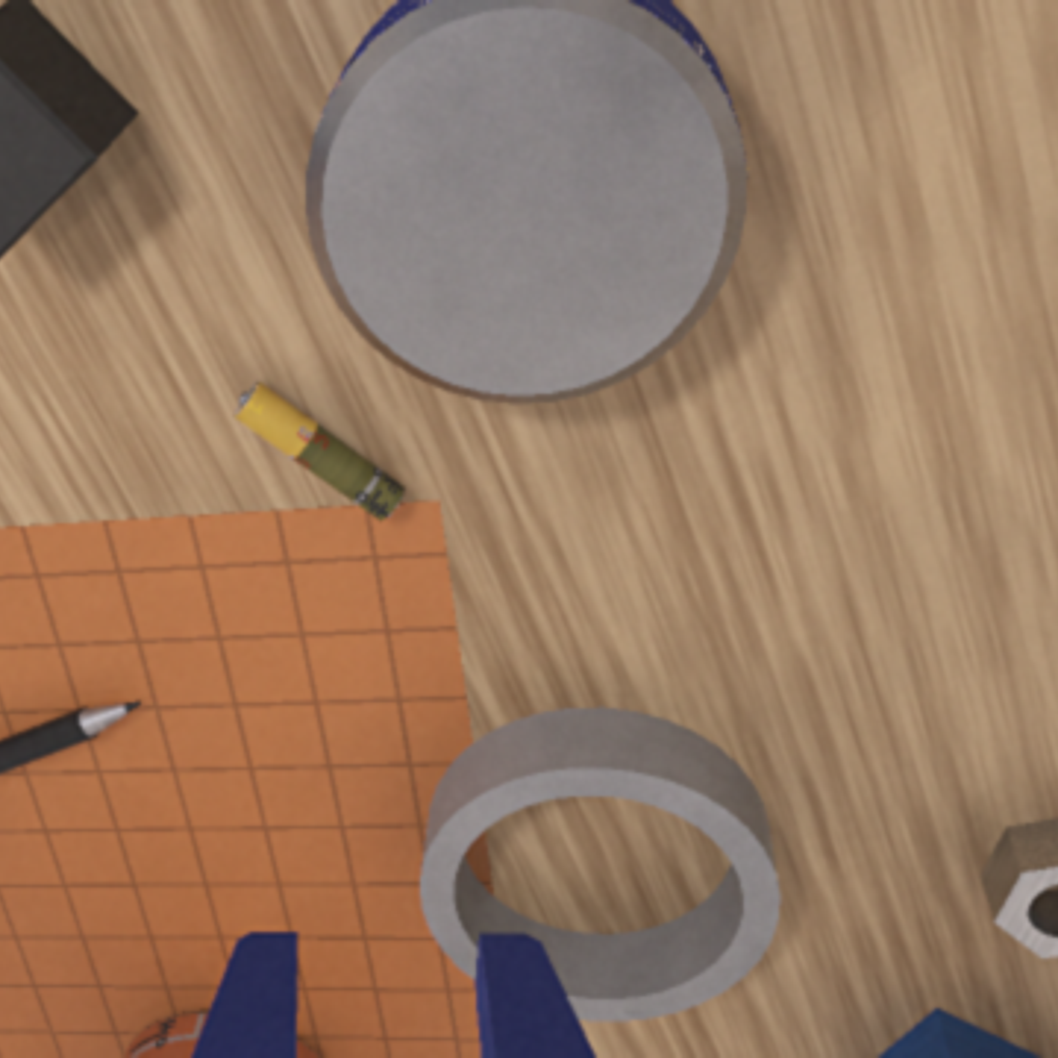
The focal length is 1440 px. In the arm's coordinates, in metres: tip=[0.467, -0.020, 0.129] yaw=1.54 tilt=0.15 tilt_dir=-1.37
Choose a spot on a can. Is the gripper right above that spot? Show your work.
Can: at (527, 192)
Where the gripper would land: (496, 211)
Gap right in the image ~ 0.006 m
Gap up in the image ~ 0.003 m
Image right, in the arm's axes = (cos(yaw), sin(yaw)) = (cos(1.54), sin(1.54)) = (0.031, 1.000)
Image up, in the arm's axes = (-sin(yaw), cos(yaw)) = (-1.000, 0.031)
Move = gap right * image right + gap up * image up = 0.006 * (0.031, 1.000) + 0.003 * (-1.000, 0.031) = (-0.003, 0.006) m
Goal = tip + move = (0.467, -0.020) + (-0.003, 0.006) = (0.464, -0.014) m
Length of the move = sqrt((-0.003)**2 + 0.006**2) = 0.007 m
Lined up (within 0.02 m)? 0.007 < 0.02, so yes
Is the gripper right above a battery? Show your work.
Battery: at (318, 451)
Where the gripper would land: (496, 211)
Gap right in the image ~ -0.039 m
Gap up in the image ~ -0.070 m
Image right, in the arm's axes = (cos(yaw), sin(yaw)) = (cos(1.54), sin(1.54)) = (0.031, 1.000)
Image up, in the arm's axes = (-sin(yaw), cos(yaw)) = (-1.000, 0.031)
Move = gap right * image right + gap up * image up = -0.039 * (0.031, 1.000) + (-0.070) * (-1.000, 0.031) = (0.069, -0.041) m
Goal = tip + move = (0.467, -0.020) + (0.069, -0.041) = (0.536, -0.061) m
Length of the move = sqrt(0.069**2 + (-0.041)**2) = 0.080 m
Lined up (within 0.02 m)? 0.080 >= 0.02, so no
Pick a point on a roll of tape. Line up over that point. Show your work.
Roll of tape: at (624, 768)
Where the gripper would land: (496, 211)
Gap right in the image ~ 0.041 m
Gap up in the image ~ -0.147 m
Image right, in the arm's axes = (cos(yaw), sin(yaw)) = (cos(1.54), sin(1.54)) = (0.031, 1.000)
Image up, in the arm's axes = (-sin(yaw), cos(yaw)) = (-1.000, 0.031)
Move = gap right * image right + gap up * image up = 0.041 * (0.031, 1.000) + (-0.147) * (-1.000, 0.031) = (0.148, 0.036) m
Goal = tip + move = (0.467, -0.020) + (0.148, 0.036) = (0.615, 0.016) m
Length of the move = sqrt(0.148**2 + 0.036**2) = 0.152 m
Lined up before the move (within 0.02 m)? 0.152 >= 0.02, so no
